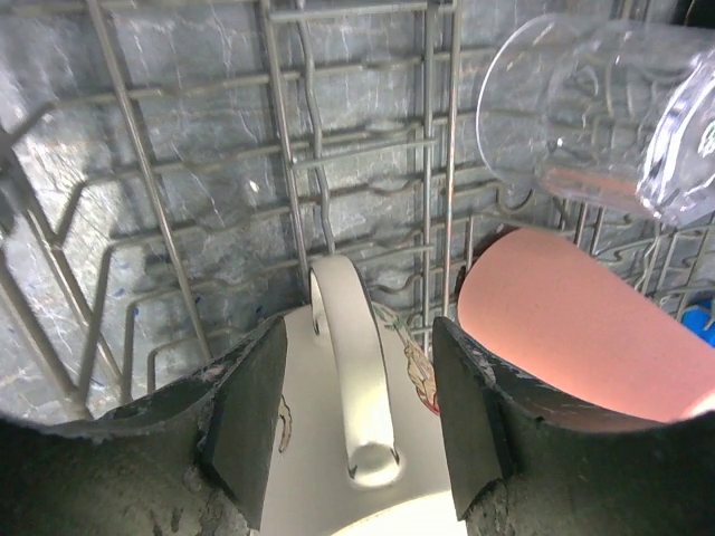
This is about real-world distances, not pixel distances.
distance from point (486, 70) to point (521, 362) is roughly 14.7 cm
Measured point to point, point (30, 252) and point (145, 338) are 6.2 cm apart.
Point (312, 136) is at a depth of 19.6 cm.
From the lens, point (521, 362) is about 22.4 cm away.
